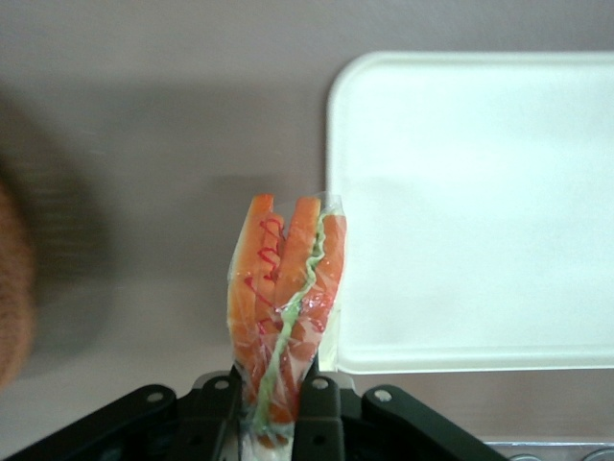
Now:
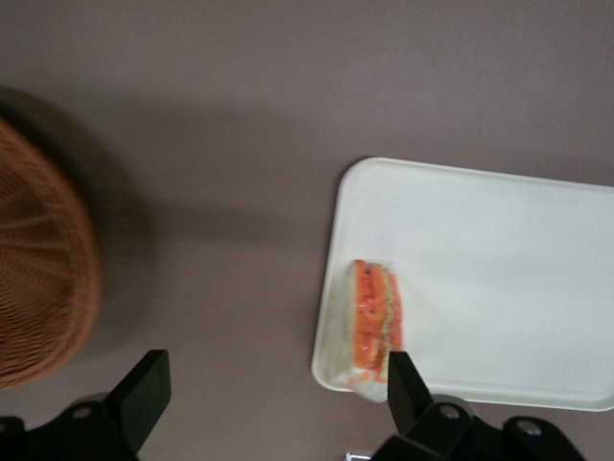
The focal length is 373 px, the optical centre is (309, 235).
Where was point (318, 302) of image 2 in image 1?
hidden
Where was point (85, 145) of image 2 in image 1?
out of view
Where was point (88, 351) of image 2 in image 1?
[50, 360]
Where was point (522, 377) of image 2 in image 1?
[589, 335]
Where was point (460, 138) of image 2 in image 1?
[491, 13]
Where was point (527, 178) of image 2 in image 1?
[593, 61]
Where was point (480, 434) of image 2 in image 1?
on the gripper
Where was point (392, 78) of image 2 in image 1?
out of view
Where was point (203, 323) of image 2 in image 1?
[180, 312]
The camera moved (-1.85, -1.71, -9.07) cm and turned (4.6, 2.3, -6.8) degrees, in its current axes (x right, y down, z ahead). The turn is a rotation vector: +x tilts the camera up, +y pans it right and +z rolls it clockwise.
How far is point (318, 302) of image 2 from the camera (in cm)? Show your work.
Match in image 1: hidden, so can't triangulate
Estimated depth ≈ 39.2 cm
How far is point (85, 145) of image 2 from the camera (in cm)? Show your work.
Match in image 1: out of view, so can't triangulate
Estimated depth ≈ 33.0 cm
